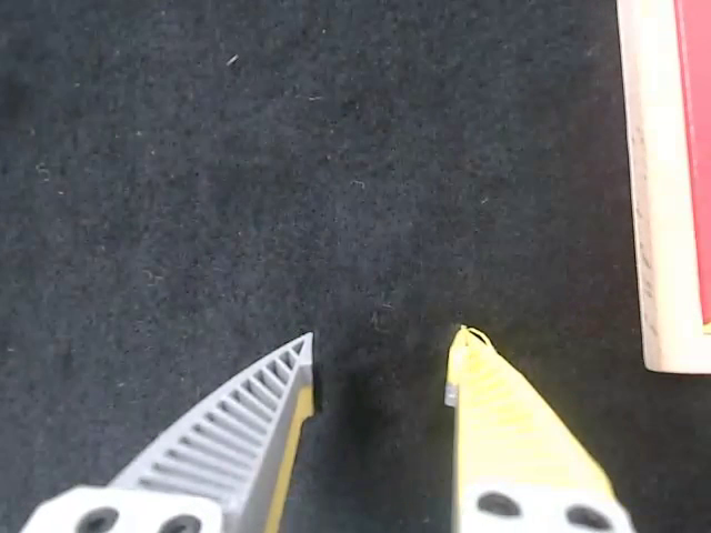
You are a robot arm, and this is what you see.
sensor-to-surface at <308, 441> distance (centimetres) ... 13.5
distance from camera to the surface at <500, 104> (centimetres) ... 14.0
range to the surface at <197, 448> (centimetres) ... 8.8
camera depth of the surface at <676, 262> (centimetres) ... 12.8
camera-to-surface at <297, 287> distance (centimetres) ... 13.9
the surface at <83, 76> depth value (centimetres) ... 15.0
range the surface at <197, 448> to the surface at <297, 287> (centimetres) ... 5.9
